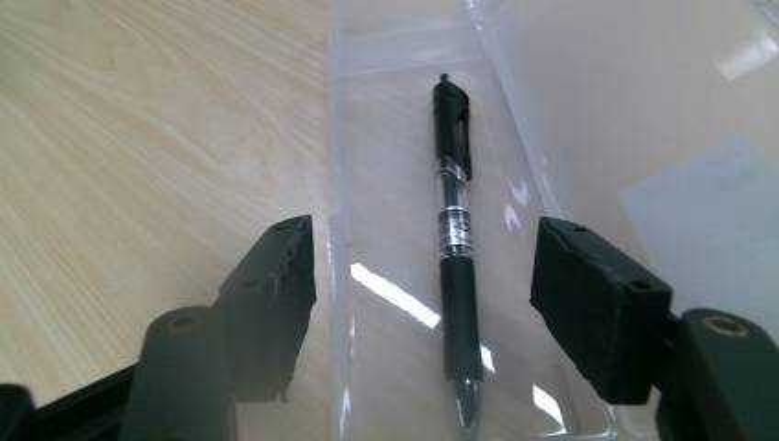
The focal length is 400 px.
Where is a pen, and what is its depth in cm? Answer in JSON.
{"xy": [451, 98], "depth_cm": 17.4}
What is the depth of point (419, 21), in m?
0.223
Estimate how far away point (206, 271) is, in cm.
15.3
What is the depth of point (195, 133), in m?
0.194
